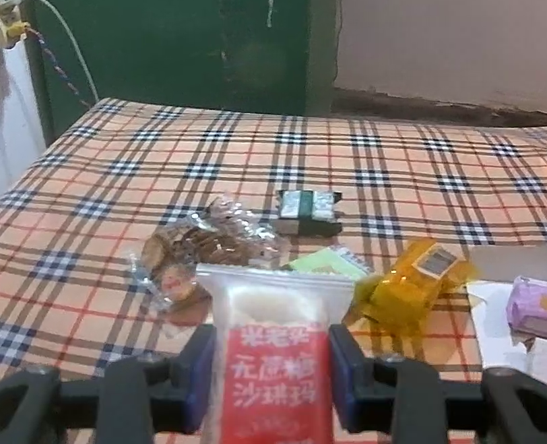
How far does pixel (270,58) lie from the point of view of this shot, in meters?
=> 0.887
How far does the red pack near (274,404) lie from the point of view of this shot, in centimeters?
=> 12.5
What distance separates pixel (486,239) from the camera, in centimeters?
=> 47.2
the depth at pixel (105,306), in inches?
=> 15.1
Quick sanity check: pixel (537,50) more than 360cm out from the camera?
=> No
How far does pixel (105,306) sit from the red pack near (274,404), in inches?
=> 11.5
